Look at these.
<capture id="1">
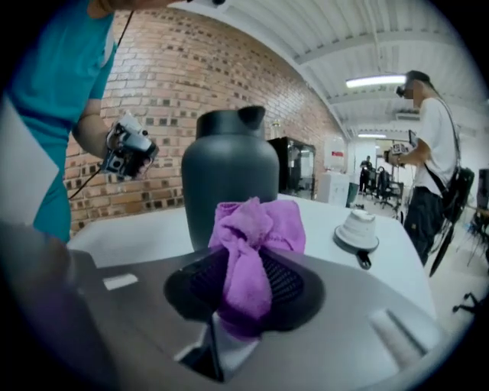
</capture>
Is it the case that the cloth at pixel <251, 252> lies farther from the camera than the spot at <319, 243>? No
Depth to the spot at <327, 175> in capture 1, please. 123.4 cm
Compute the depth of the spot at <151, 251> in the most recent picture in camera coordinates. 16.0 cm
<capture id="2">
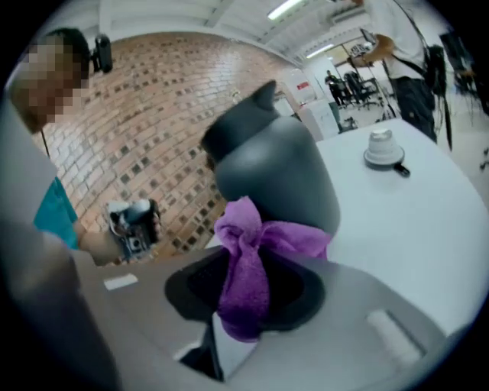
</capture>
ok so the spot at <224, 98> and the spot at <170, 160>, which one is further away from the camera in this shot The spot at <224, 98>
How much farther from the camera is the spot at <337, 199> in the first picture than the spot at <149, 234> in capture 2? 98.8 cm
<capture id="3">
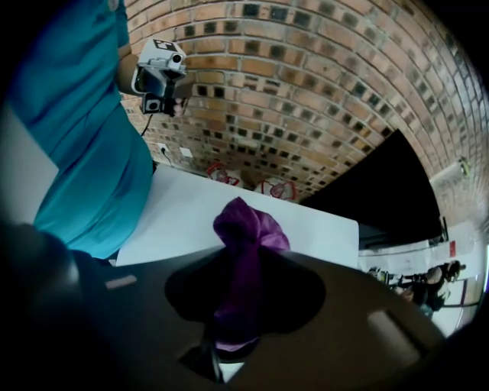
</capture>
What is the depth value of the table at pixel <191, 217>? 31.0 cm
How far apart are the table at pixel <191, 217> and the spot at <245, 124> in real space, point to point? 45.1 cm
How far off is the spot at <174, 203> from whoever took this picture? 31.8 cm
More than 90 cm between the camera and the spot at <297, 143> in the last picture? No
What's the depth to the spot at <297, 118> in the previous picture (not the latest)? 67.8 cm
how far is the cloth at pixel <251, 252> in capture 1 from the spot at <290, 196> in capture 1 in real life 57.4 cm
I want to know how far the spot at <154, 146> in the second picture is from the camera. 51.1 cm
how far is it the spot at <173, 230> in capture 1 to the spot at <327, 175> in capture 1 155.7 cm
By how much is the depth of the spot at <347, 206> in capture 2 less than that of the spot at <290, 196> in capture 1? 44.7 cm
